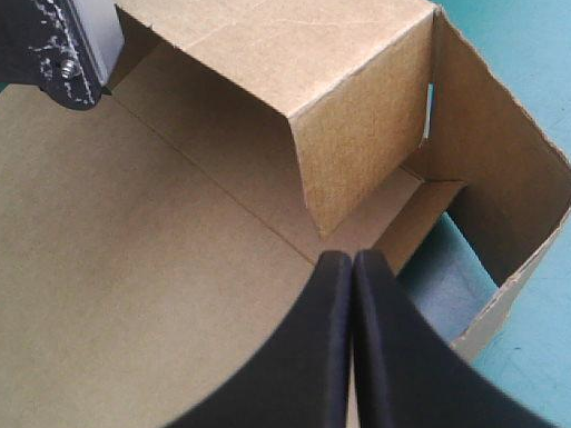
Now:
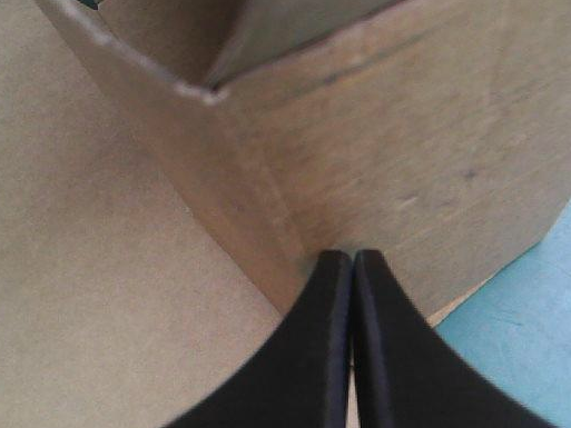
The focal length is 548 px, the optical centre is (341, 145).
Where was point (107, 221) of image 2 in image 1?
[163, 229]
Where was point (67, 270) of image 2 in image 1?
[145, 265]
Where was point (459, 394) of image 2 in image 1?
on the gripper
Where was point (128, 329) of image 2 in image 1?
[195, 289]
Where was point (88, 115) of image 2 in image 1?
[130, 165]
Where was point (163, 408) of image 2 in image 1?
[228, 327]
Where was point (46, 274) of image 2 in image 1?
[131, 270]
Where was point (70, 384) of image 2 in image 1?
[167, 329]
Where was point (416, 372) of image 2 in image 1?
on the gripper
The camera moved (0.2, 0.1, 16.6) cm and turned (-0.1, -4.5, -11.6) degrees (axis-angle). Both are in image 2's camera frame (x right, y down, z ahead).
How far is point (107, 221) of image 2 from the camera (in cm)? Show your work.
In image 1: (163, 229)
Lens distortion: small
Corrected for the turn = (163, 229) rotated by (0.1, 4.5, 11.6) degrees = (197, 194)
Parallax in x = 197 - 107 = 90 px
Pixels from centre = 197 - 341 = -144 px
Depth = (focal length * move right - pixels from centre * move ahead) / parallax = (548 * 0.2 - (-144) * 16.6) / 90 = (109.6 - (-2390.4)) / 90 = 2500 / 90 = 27.8 cm
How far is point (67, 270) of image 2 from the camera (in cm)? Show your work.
In image 1: (145, 265)
Lens distortion: small
Corrected for the turn = (145, 265) rotated by (0.1, 4.5, 11.6) degrees = (173, 224)
Parallax in x = 173 - 67 = 106 px
Pixels from centre = 173 - 341 = -168 px
Depth = (focal length * move right - pixels from centre * move ahead) / parallax = (548 * 0.2 - (-168) * 16.6) / 106 = (109.6 - (-2788.8)) / 106 = 2898.4 / 106 = 27.3 cm
